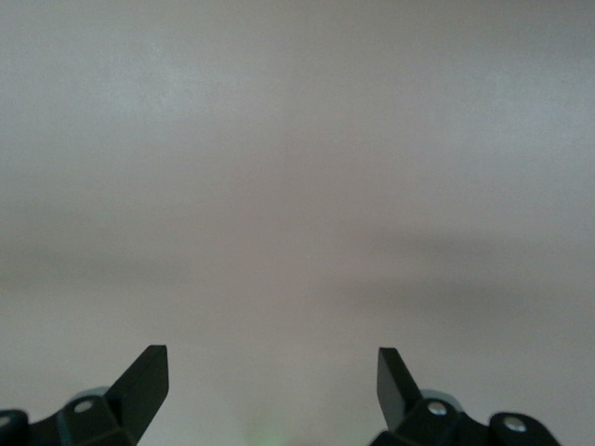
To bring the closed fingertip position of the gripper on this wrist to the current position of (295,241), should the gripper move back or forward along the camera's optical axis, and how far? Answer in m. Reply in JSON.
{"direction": "forward", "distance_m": 0.399}

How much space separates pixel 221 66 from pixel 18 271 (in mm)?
468

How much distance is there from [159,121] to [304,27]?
247 millimetres

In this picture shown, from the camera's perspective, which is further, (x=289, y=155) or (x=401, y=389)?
(x=289, y=155)

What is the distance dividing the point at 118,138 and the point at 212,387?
0.44m

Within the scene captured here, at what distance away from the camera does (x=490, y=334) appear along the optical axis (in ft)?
1.94

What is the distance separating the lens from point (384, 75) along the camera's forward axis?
0.51 meters

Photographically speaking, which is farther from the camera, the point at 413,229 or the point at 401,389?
the point at 413,229

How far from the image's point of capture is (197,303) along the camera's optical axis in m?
0.59

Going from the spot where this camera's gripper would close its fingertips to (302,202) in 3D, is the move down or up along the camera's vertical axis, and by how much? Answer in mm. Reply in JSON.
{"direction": "up", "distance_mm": 94}

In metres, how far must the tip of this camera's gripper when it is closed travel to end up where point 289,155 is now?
0.40

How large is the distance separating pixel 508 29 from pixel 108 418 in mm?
611

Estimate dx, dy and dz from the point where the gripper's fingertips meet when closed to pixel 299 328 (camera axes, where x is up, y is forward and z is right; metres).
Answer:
(-0.113, 0.432, 0.011)

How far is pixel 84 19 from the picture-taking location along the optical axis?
1.632 feet

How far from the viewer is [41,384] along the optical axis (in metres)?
0.63

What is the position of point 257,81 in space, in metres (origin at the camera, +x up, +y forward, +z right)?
(0.204, 0.511, -0.061)

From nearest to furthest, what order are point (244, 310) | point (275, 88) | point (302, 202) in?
point (275, 88), point (302, 202), point (244, 310)

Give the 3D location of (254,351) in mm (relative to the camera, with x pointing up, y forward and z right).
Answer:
(-215, 607, -77)

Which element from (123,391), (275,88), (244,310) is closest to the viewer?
(123,391)

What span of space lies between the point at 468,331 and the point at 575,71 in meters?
0.42

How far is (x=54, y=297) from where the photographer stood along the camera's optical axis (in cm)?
59.1

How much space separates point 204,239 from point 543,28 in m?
0.57

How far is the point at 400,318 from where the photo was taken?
588mm

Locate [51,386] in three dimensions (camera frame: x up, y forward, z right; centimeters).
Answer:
(-28.8, 63.0, -43.9)

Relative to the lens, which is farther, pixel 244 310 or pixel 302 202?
pixel 244 310

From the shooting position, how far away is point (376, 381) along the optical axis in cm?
61.6

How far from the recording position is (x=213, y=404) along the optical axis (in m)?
0.63
